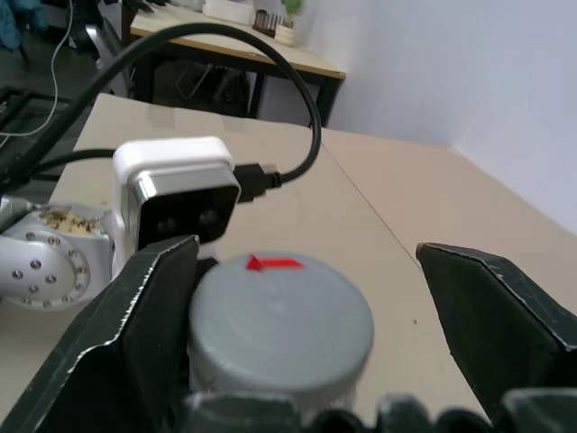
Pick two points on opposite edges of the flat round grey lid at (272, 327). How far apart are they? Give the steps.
True size ≈ 4.3 cm
Endpoints: (189, 308), (370, 351)
Size in pixels = √((370 - 189)² + (351 - 308)²) = 186 px
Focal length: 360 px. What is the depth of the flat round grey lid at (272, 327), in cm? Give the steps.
Distance from the camera = focal length × true size / size in pixels = 360 × 4.3 / 186 = 8.3 cm
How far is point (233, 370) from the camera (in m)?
0.07
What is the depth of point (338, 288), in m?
0.09
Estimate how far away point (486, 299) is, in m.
0.07
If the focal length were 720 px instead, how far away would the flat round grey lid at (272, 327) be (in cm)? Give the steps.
Distance from the camera = focal length × true size / size in pixels = 720 × 4.3 / 186 = 16.6 cm
